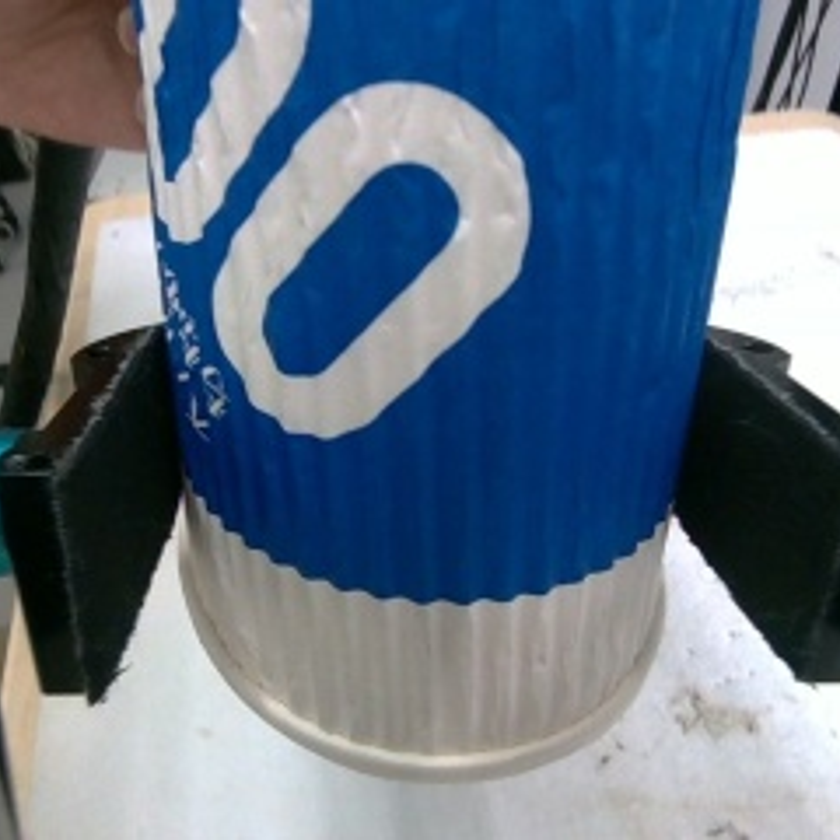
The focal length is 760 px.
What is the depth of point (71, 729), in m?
0.206
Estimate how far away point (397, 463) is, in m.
0.079
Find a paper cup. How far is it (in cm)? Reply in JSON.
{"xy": [439, 166], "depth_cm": 6.6}
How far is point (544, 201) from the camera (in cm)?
6.8
